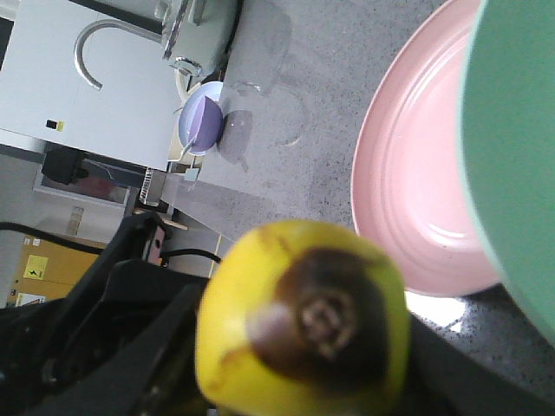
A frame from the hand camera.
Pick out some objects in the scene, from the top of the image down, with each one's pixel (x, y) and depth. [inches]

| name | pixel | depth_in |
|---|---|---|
| light green bowl | [507, 120] | 6.1 |
| pink plate | [408, 198] | 12.3 |

